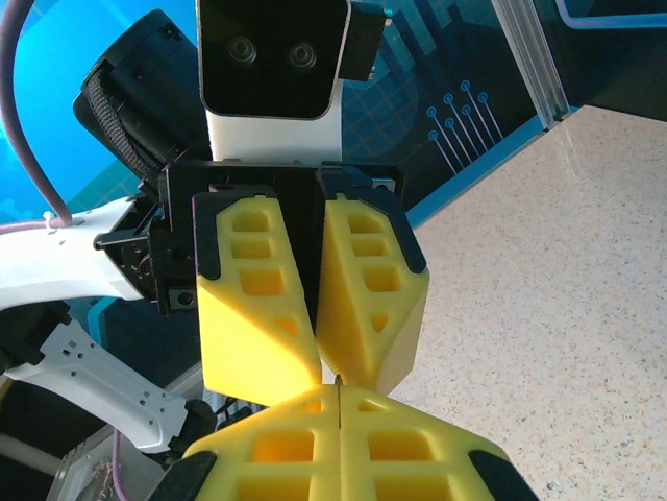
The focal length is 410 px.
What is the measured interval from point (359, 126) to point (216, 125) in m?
0.609

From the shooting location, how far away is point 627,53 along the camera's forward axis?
552mm

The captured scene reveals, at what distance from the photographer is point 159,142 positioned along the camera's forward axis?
200mm

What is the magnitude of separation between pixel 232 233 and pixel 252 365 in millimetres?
38

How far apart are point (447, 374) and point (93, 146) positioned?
0.630 m

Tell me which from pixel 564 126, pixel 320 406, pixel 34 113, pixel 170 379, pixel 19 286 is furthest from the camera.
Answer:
pixel 170 379

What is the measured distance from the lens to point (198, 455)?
6.2cm

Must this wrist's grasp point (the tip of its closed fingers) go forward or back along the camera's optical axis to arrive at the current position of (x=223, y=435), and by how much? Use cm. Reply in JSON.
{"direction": "back", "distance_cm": 2.5}

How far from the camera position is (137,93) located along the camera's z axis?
186mm

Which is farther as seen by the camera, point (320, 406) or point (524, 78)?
point (524, 78)

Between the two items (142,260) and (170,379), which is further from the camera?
(170,379)

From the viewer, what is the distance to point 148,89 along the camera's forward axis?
0.187 m

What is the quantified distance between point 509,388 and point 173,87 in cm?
43.1

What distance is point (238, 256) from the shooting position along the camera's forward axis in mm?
113

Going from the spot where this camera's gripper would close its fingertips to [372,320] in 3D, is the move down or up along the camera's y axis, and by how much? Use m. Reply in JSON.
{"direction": "up", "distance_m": 0.018}

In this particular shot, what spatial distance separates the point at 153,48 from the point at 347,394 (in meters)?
0.180

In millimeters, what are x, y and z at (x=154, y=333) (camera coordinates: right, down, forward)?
(-370, 161, 833)

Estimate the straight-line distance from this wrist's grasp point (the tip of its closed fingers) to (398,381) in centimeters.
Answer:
2.1

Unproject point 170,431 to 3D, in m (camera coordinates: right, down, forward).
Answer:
(-0.201, 0.216, 0.495)

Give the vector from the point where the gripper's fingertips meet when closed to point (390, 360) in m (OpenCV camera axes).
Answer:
(0.012, -0.009, 0.005)

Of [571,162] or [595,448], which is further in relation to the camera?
[571,162]

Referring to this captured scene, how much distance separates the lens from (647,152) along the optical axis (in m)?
0.547

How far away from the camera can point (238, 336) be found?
0.097m

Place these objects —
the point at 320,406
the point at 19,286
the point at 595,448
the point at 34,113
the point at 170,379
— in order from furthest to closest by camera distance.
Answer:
the point at 170,379
the point at 34,113
the point at 595,448
the point at 19,286
the point at 320,406

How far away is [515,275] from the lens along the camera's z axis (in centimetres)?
54.3

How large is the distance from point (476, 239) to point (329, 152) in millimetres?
520

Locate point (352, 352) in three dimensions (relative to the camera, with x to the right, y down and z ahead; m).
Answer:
(0.005, 0.025, 0.105)
